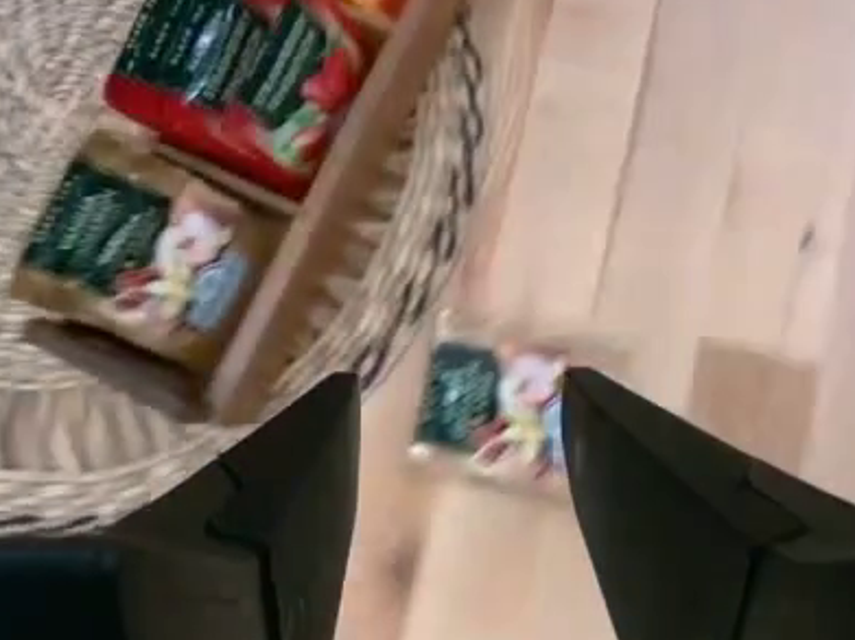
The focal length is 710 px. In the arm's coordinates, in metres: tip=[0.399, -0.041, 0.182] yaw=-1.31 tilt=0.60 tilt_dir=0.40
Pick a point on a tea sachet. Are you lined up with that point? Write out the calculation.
Tea sachet: pixel (486, 407)
Spot straight below the gripper: (472, 440)
Offset right in the picture ≈ 0.007 m
Offset up in the picture ≈ 0.013 m
Picture right, in the arm's axes = (cos(yaw), sin(yaw)) = (cos(-1.31), sin(-1.31)) = (0.258, -0.966)
Picture up, in the arm's axes = (-sin(yaw), cos(yaw)) = (0.966, 0.258)
Move = offset right · picture right + offset up · picture up = 0.007 · (0.258, -0.966) + 0.013 · (0.966, 0.258) = (0.014, -0.003) m
Target = tip + move = (0.399, -0.041) + (0.014, -0.003) = (0.413, -0.044) m
Length of the move = √(0.014² + (-0.003)²) = 0.014 m
Lined up (within 0.02 m)? 0.014 < 0.02, so yes
